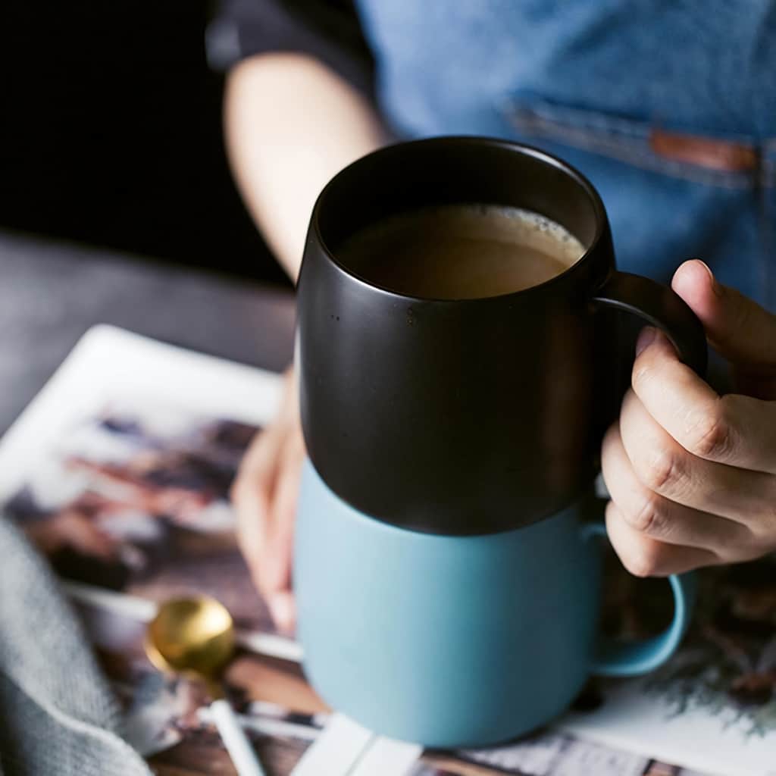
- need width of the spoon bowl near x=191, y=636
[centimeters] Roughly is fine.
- Around 3cm
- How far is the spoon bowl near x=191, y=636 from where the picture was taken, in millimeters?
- Around 570mm
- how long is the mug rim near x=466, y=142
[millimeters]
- Around 86mm
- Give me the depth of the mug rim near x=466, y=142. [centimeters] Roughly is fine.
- Around 50cm
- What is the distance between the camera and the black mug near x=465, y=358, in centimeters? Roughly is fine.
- Around 44cm
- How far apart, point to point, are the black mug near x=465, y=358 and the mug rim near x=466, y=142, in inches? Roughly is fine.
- Around 3in
